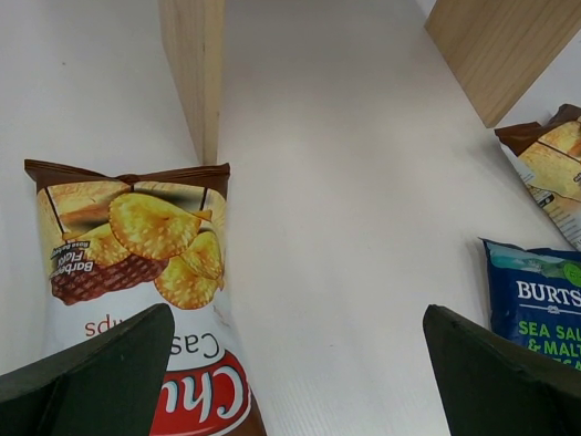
The side of the gripper that the blue bag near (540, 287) is on is the right.
Only counting the approach direction, the blue bag is forward of the fingertip plane by 188 mm.
